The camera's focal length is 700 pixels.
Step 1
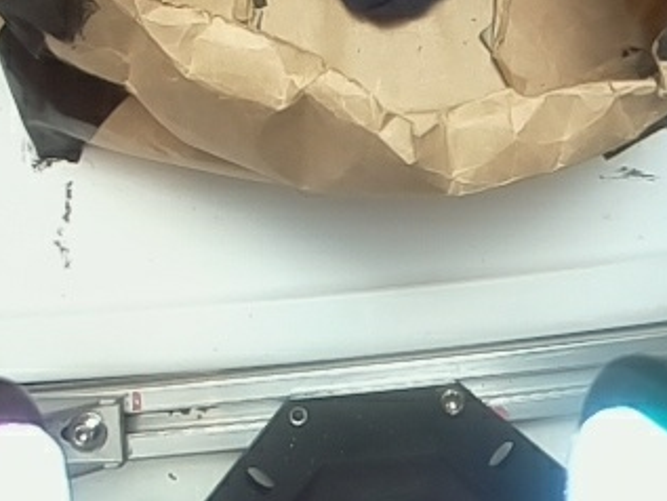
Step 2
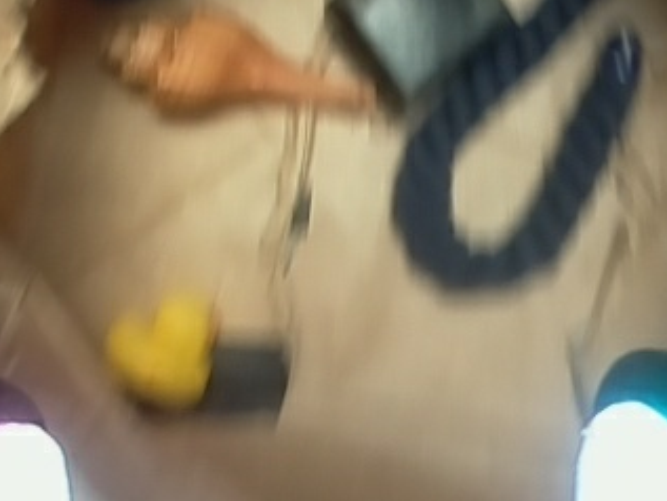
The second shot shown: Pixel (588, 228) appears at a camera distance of 244 millimetres.
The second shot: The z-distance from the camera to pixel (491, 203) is 243 millimetres.
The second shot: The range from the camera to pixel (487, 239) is 242 millimetres.
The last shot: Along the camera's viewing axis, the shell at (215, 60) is 223 millimetres out.
